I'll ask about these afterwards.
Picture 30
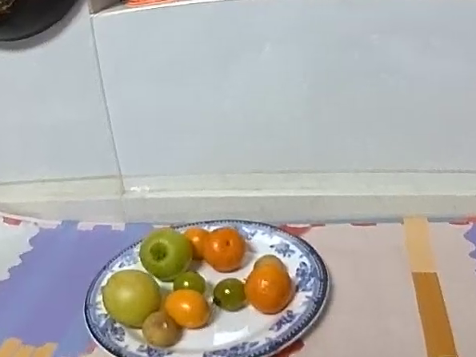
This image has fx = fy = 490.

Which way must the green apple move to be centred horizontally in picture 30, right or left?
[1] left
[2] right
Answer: [2] right
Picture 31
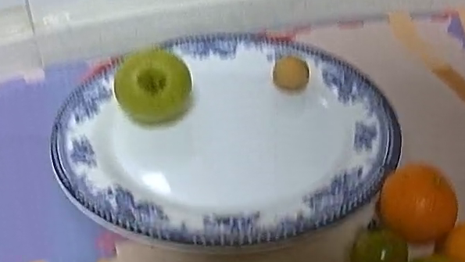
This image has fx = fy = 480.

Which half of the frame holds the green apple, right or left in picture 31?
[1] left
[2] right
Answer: [1] left
